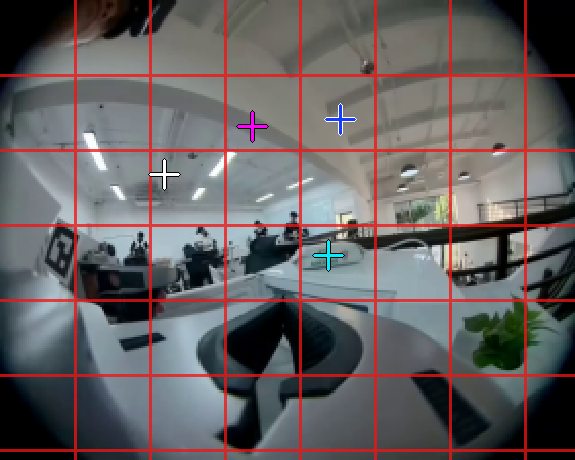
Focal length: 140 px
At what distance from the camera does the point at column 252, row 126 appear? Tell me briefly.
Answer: The depth is 3.7 ft.
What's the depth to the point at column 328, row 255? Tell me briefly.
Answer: Estimated at 1.1 ft.
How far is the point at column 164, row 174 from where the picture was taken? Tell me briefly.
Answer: 10.7 ft or so.
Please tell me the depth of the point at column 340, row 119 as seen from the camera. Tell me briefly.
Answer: 9.1 ft, roughly.
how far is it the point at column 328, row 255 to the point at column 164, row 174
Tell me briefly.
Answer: Just about 17.2 ft.
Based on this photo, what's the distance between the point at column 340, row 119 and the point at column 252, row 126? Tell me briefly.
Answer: Approximately 9.8 ft.
